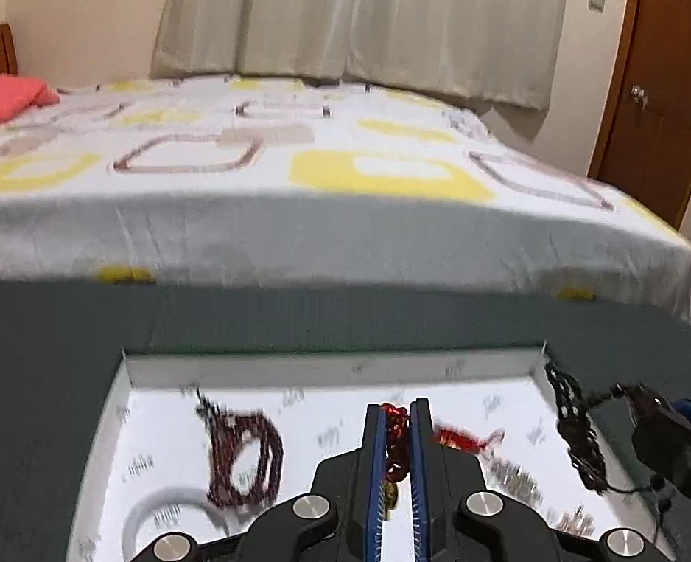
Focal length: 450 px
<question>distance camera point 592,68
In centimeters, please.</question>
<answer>roughly 171 cm</answer>
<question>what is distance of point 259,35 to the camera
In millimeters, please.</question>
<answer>roughly 1545 mm</answer>
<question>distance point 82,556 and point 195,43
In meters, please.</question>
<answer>roughly 1.82 m</answer>
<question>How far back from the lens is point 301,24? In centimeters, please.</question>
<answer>roughly 155 cm</answer>
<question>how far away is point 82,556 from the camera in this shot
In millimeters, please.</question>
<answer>roughly 174 mm</answer>
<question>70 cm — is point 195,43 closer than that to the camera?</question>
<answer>no</answer>
